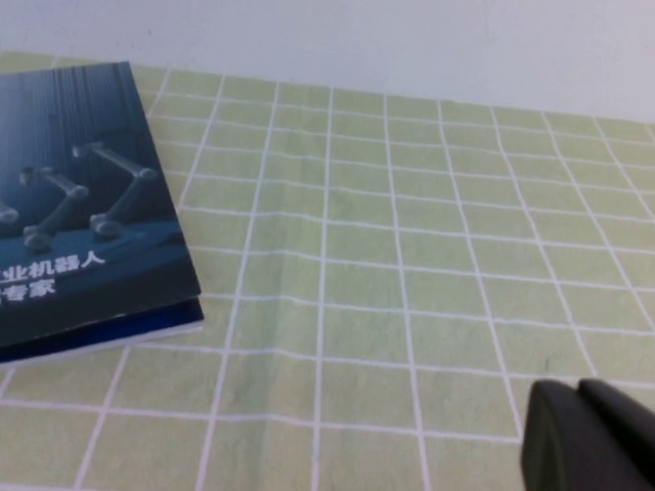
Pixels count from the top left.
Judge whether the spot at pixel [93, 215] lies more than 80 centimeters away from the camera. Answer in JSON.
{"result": false}
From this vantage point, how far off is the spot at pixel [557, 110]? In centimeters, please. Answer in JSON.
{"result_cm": 58}
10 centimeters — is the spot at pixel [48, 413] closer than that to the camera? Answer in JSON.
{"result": false}
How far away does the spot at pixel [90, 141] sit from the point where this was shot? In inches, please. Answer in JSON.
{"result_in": 16}
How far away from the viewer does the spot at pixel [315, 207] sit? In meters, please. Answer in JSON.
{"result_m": 0.42}
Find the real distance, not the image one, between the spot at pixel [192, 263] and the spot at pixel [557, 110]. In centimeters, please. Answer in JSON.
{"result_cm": 39}
